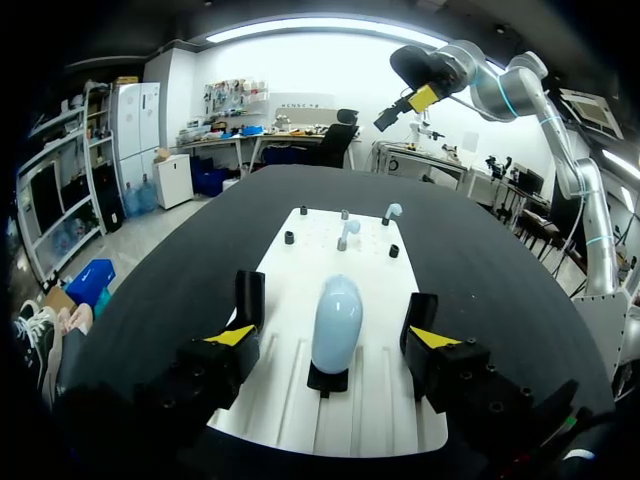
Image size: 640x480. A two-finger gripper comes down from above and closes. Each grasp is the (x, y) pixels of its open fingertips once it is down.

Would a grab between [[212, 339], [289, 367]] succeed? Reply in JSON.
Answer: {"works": false, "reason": "misses"}

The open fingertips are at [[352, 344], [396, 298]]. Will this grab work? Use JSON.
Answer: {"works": false, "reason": "finger_hits_object"}

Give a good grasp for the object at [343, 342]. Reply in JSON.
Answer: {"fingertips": [[294, 332], [373, 343]]}

